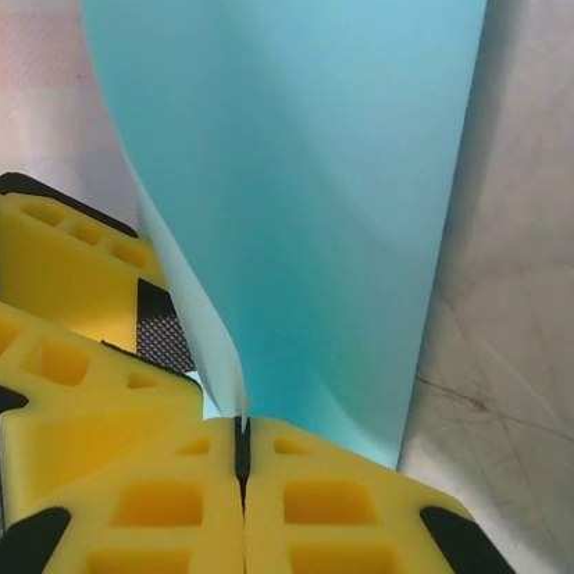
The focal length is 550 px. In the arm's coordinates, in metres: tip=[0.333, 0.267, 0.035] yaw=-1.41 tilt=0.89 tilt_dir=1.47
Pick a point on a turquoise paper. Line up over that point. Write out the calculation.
Turquoise paper: pixel (284, 77)
Spot straight below the gripper: (329, 403)
Gap right in the picture ≈ -0.011 m
Gap up in the picture ≈ 0.062 m
Picture right, in the arm's axes = (cos(yaw), sin(yaw)) = (cos(-1.41), sin(-1.41)) = (0.160, -0.987)
Picture up, in the arm's axes = (-sin(yaw), cos(yaw)) = (0.987, 0.160)
Move = gap right × picture right + gap up × picture up = -0.011 × (0.160, -0.987) + 0.062 × (0.987, 0.160) = (0.059, 0.021) m
New position = tip + move = (0.333, 0.267) + (0.059, 0.021) = (0.392, 0.288) m
Length of the move = √(0.059² + 0.021²) = 0.063 m
Lined up already (within 0.02 m)? 0.063 ≥ 0.02, so no
